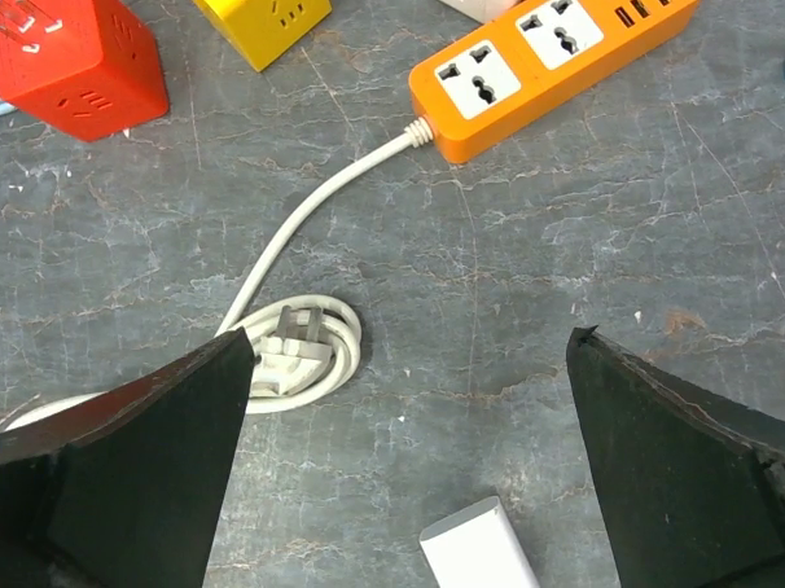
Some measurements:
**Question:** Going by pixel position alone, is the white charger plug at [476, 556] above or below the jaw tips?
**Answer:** In the image, the white charger plug at [476, 556] is below the jaw tips.

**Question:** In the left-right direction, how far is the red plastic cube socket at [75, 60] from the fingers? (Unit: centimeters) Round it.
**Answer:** 17 centimeters left, roughly.

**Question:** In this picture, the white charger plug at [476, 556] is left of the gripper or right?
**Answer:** Right, judging by the image.

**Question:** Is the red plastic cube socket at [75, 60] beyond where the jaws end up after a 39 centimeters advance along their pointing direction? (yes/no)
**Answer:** No.

